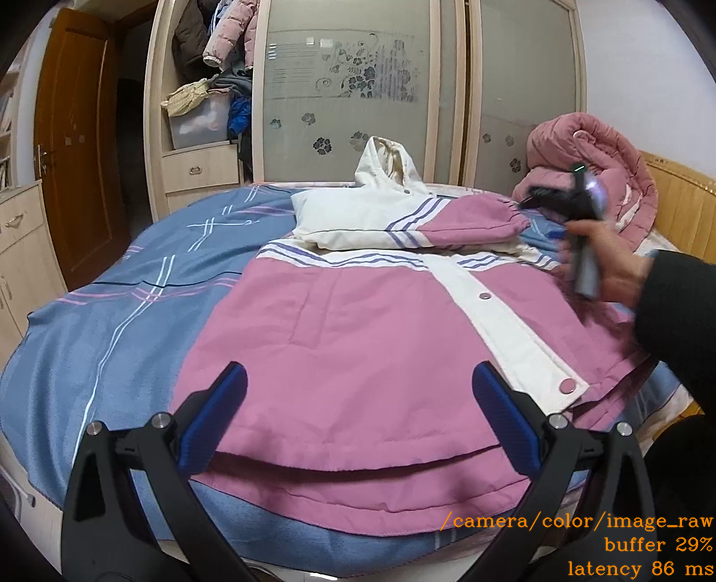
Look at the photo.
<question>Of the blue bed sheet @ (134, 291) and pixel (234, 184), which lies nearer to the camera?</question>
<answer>the blue bed sheet @ (134, 291)</answer>
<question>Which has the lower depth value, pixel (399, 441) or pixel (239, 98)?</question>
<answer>pixel (399, 441)</answer>
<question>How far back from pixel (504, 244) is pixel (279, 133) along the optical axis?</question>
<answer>~56.7 centimetres</answer>
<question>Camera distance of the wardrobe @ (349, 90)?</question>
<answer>~95.8 centimetres</answer>
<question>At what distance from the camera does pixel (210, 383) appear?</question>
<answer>~15.2 centimetres</answer>
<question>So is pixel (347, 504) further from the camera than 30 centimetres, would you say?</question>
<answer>no</answer>
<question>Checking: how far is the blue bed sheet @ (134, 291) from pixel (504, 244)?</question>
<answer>~60.6 centimetres</answer>
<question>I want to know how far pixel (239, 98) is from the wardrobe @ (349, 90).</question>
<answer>~49.9 centimetres</answer>
